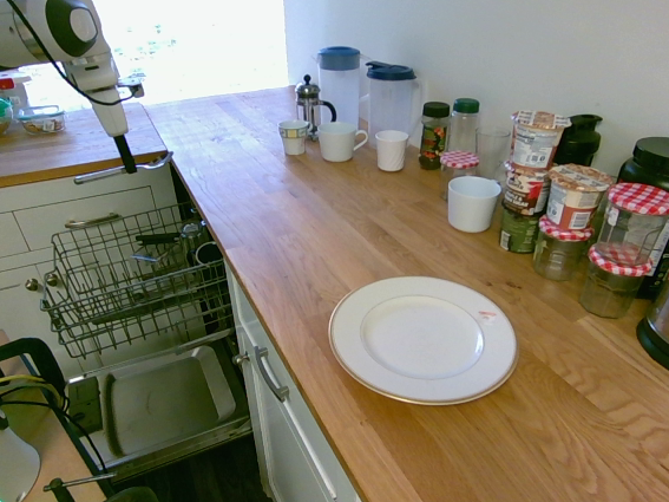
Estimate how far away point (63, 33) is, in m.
0.671
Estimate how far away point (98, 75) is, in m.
0.758
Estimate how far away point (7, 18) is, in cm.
65.4
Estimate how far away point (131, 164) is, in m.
0.911
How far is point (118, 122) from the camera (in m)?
0.787
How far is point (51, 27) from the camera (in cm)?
65.9
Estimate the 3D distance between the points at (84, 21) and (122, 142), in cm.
22.5
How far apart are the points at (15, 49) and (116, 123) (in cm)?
16.5
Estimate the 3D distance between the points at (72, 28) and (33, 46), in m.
0.062
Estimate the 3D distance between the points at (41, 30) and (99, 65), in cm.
12.1
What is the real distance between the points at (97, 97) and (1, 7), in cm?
16.2
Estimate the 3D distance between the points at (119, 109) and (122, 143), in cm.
11.3
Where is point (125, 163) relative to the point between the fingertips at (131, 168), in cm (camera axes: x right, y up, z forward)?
-0.2, 0.6, -2.0
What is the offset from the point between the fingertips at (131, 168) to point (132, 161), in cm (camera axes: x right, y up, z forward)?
1.0, 1.1, -1.6
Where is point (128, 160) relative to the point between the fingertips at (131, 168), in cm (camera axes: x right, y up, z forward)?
0.4, 1.2, -2.2
